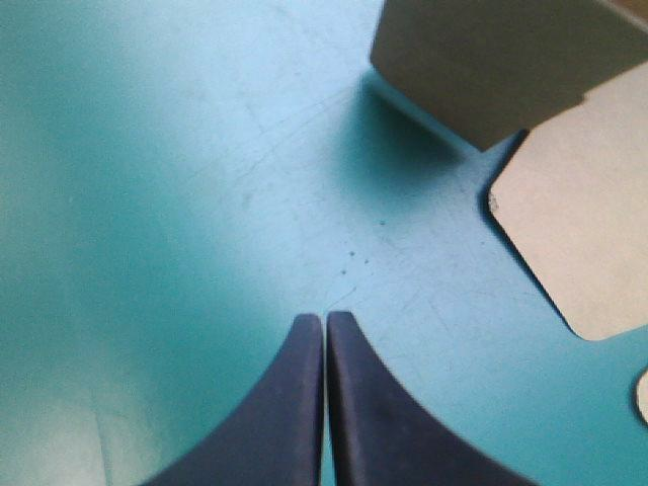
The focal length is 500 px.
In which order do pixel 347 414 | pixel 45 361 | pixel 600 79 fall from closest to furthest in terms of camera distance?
1. pixel 347 414
2. pixel 600 79
3. pixel 45 361

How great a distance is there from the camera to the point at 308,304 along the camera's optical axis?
32.7 cm

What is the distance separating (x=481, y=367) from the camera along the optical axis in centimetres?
32.8

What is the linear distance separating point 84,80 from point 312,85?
15.6 centimetres

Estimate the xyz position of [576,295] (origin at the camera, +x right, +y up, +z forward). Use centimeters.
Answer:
(17.3, -5.2, 34.1)

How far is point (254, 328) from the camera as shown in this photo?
321 millimetres

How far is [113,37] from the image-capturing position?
1.161 ft

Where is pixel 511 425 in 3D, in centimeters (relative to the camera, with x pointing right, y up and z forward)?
(12.2, -13.3, 32.3)

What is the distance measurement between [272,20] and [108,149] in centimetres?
14.7

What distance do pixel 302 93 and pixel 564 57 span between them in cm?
18.7

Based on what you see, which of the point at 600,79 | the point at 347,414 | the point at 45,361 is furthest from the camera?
the point at 45,361

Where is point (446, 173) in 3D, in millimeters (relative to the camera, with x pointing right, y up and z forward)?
(88, 31, 350)

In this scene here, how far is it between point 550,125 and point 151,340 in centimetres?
30.9

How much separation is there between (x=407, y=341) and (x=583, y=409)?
122 mm

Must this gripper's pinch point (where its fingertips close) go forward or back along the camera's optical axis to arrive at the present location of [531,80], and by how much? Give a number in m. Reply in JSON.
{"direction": "forward", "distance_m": 0.116}

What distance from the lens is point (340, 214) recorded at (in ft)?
1.115

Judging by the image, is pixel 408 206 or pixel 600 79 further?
pixel 408 206

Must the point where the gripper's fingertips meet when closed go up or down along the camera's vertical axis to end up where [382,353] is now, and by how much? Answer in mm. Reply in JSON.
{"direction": "down", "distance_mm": 57}

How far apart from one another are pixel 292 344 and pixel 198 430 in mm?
243

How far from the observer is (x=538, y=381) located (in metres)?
0.329

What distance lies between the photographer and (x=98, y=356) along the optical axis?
311mm

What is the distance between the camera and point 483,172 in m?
0.352

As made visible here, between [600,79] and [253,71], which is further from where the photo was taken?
[253,71]

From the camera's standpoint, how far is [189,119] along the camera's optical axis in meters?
0.345

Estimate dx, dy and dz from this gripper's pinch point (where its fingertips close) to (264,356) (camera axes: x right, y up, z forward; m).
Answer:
(-0.037, -0.057, 0.198)

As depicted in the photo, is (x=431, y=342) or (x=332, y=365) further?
(x=431, y=342)

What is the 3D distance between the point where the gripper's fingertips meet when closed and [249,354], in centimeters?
21.1
